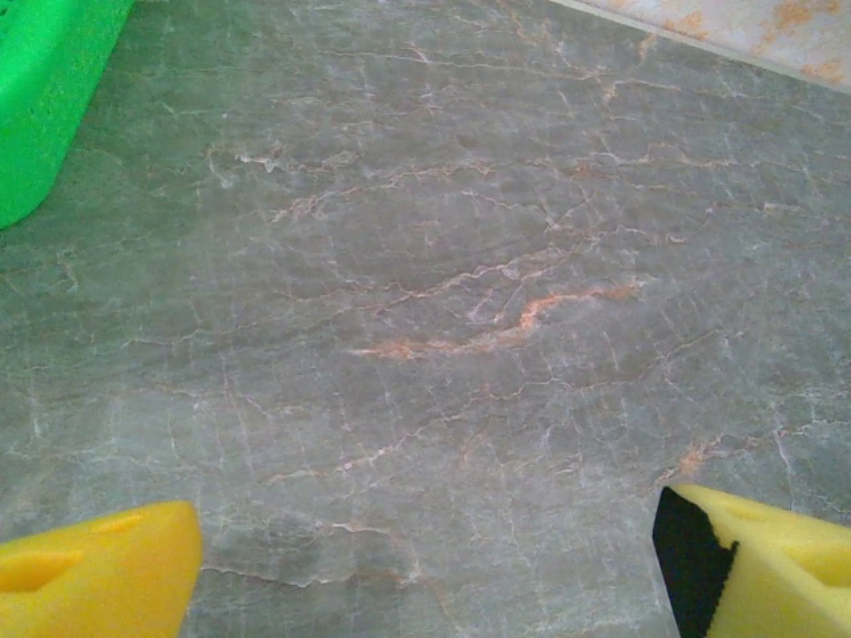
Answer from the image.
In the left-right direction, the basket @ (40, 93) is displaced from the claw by 127 millimetres left.
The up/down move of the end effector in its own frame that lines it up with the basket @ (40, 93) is 65 millimetres up.
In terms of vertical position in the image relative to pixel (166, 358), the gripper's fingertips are further down.
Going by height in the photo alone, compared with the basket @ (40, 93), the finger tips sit lower.
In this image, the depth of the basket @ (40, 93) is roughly 169 millimetres.
